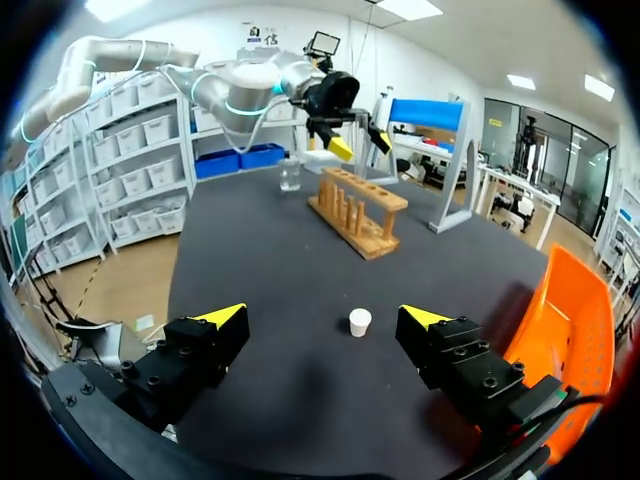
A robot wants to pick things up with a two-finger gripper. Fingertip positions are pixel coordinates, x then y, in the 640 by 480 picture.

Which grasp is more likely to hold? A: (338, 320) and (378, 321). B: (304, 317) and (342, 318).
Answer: A

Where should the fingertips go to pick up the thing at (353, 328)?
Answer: [[338, 324], [378, 331]]

